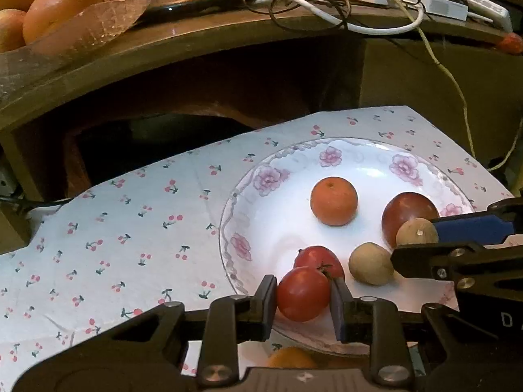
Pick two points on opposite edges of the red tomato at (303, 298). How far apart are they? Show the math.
Real span ≈ 2.7 cm
Opposite edges: (303, 266), (303, 321)
Span in the image = 321 − 266 = 55 px
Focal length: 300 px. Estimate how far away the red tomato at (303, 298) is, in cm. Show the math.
Distance from the camera = focal length × real span ÷ span in the image = 300 × 2.7 ÷ 55 = 14.7 cm
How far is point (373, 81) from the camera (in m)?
0.335
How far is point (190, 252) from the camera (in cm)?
21.5
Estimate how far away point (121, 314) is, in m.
0.177
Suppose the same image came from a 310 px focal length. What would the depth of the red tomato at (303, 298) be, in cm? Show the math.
Distance from the camera = focal length × real span ÷ span in the image = 310 × 2.7 ÷ 55 = 15.2 cm
